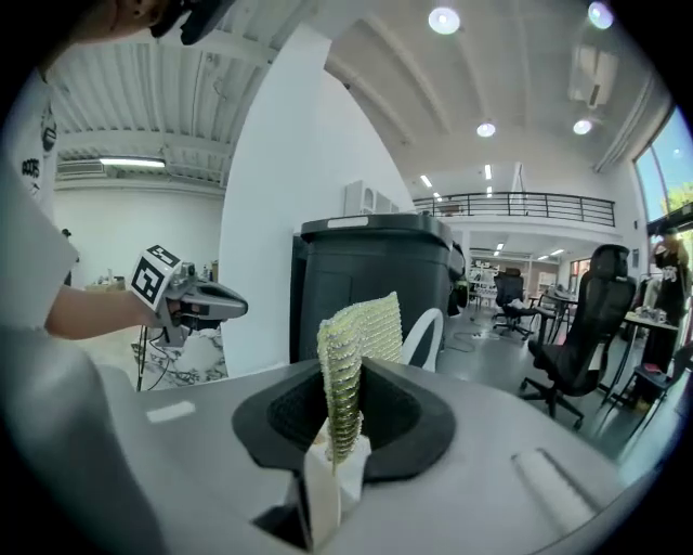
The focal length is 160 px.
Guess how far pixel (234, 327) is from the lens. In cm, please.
46.6cm.
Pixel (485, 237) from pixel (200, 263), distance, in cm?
749.0cm.
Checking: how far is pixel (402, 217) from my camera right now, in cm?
35.7cm.
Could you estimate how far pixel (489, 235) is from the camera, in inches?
160.9in.
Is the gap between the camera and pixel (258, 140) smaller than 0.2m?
No.
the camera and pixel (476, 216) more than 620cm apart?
No.
